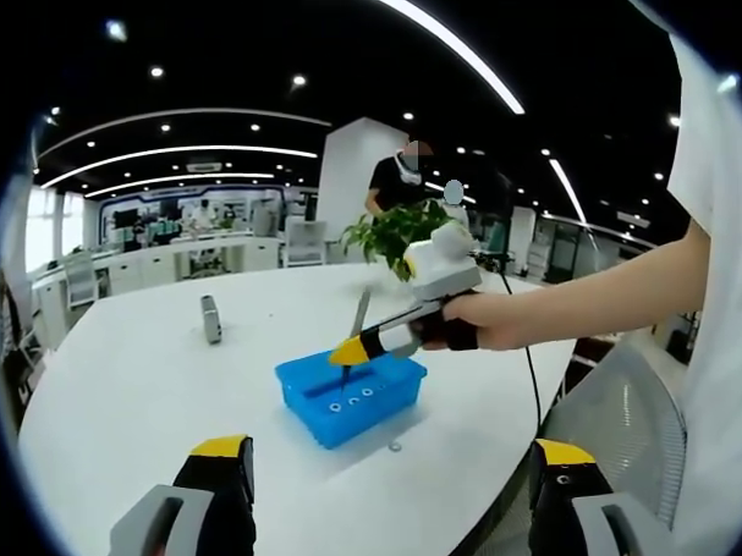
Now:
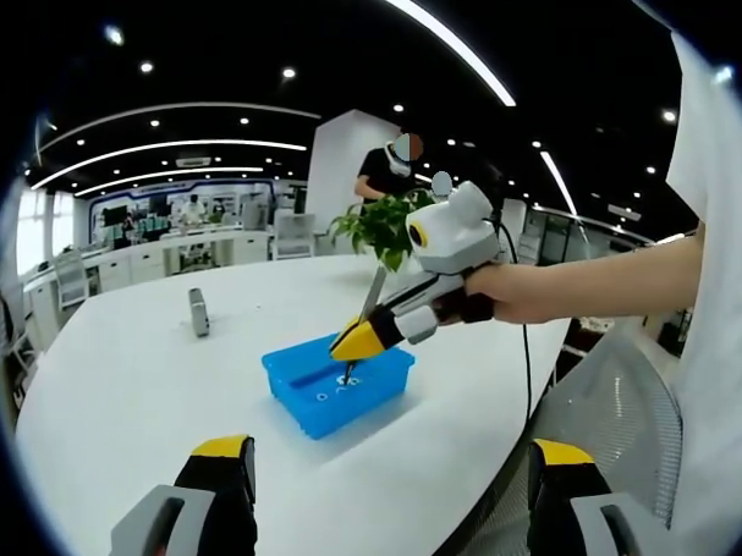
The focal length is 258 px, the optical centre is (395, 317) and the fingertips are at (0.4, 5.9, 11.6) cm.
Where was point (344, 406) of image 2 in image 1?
[356, 416]
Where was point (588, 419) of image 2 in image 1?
[596, 429]
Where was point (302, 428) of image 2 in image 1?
[315, 437]
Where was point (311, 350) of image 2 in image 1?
[323, 360]
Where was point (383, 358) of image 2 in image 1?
[392, 370]
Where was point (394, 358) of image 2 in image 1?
[405, 370]
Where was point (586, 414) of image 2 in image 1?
[593, 424]
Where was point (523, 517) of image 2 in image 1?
[530, 526]
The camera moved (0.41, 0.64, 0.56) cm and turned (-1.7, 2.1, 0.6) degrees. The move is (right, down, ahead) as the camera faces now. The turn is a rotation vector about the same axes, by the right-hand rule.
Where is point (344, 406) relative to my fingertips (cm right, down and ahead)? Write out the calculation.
Same point in image 1: (356, 416)
Lens distortion: small
With the camera's turn undone = (356, 416) rotated by (1.7, -2.1, -0.6) degrees = (348, 408)
Parallax in x = 348 - 344 = 4 px, too small to triangulate
Depth by eye ~ 26.0 cm
Right of the camera ~ -5.4 cm
Down from the camera ~ 9.4 cm
Offset = (right, down, depth) - fingertips = (-5.4, 9.4, 26.0) - (0.4, 5.9, 11.6) = (-5.8, 3.5, 14.4) cm
Would the fingertips close on that exact spot? no
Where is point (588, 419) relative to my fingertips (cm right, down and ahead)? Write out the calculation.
Same point in image 1: (596, 429)
Lens distortion: too large to triangulate
Depth by eye ~ 22.1 cm
Right of the camera ~ 22.5 cm
Down from the camera ~ 11.9 cm
Offset = (right, down, depth) - fingertips = (22.5, 11.9, 22.1) - (0.4, 5.9, 11.6) = (22.1, 6.0, 10.5) cm
Would the fingertips close on that exact spot? no
